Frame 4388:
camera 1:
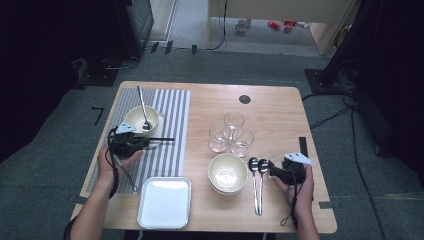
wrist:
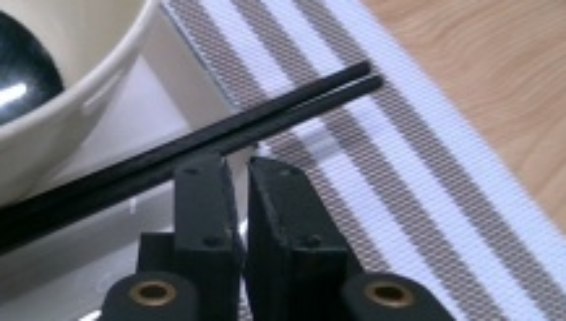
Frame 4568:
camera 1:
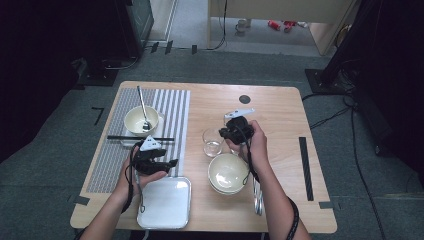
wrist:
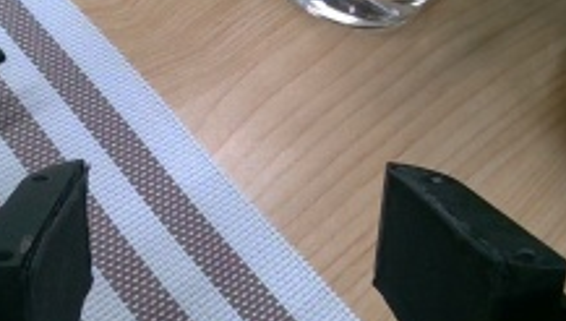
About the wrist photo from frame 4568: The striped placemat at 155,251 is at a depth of 15.4 cm.
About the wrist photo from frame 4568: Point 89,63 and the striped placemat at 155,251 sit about 6.8 cm from each other.
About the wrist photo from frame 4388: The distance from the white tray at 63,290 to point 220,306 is 8.3 cm.
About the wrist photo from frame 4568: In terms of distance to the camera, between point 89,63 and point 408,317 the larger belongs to point 89,63.
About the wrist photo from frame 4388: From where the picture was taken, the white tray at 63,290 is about 14.2 cm away.
